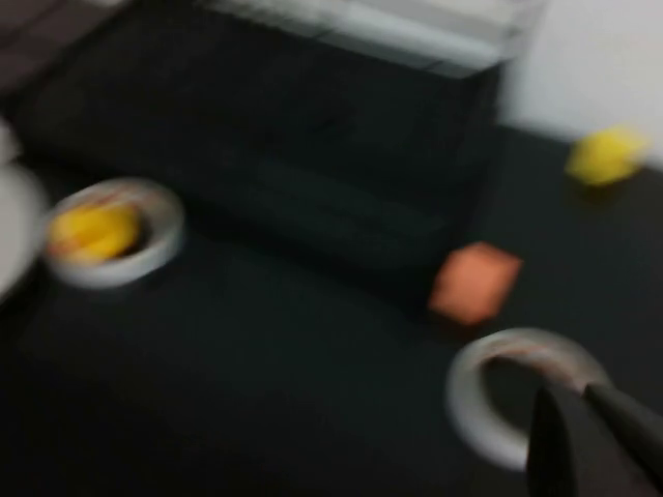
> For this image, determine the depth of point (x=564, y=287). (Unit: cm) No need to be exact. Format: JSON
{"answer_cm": 50}
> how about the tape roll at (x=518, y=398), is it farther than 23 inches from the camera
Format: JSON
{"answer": false}
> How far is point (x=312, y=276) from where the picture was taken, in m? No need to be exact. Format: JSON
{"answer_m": 0.49}
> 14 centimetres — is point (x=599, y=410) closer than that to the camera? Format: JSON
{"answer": true}
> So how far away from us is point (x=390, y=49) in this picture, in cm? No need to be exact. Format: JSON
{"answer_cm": 66}
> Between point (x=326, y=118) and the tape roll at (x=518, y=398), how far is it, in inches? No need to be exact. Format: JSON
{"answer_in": 12}
